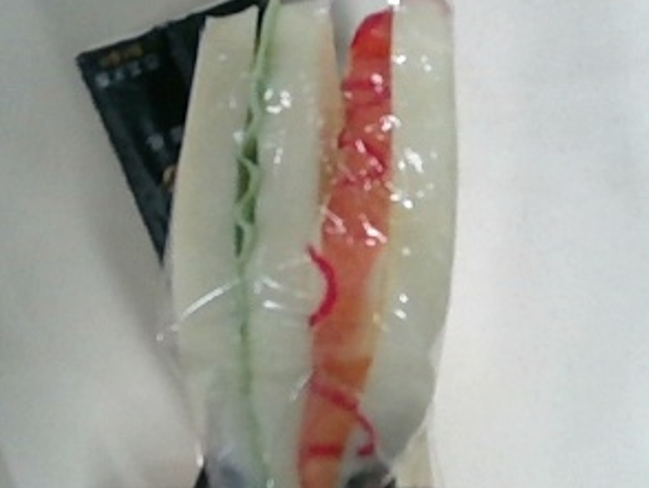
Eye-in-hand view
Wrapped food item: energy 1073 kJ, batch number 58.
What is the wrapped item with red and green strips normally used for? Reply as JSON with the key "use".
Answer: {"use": "eating"}
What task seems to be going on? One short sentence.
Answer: The gripper seems to be picking up or handling a wrapped sandwich.
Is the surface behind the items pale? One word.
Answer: Yes
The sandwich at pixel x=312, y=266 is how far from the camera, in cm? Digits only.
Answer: 14.3
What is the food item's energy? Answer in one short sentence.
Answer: The food item's energy is 1073 kJ.
